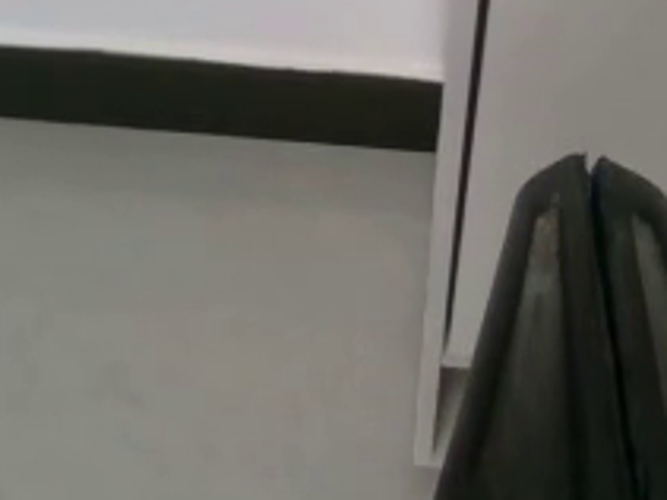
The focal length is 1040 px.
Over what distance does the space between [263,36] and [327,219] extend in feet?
0.469

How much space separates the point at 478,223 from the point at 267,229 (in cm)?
35.3

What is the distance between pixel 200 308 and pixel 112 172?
0.141 m

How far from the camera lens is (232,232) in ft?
2.613

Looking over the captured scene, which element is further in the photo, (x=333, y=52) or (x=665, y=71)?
(x=333, y=52)

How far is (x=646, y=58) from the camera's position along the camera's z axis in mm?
378

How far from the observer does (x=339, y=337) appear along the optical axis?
0.746 meters

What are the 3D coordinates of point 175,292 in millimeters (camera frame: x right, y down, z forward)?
(-109, 30, 772)

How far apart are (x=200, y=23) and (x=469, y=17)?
44.3cm

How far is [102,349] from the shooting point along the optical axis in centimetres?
75.0

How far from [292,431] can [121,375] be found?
0.406ft

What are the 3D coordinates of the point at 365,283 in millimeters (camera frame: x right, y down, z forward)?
(25, 24, 768)

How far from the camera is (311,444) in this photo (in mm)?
706

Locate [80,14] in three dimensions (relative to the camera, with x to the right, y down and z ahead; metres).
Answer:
(-0.178, -0.170, 0.784)

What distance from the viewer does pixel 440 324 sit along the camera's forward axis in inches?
20.60

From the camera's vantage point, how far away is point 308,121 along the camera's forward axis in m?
0.823

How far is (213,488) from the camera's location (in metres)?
0.692

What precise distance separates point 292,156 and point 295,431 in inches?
8.93

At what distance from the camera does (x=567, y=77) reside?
0.389 m
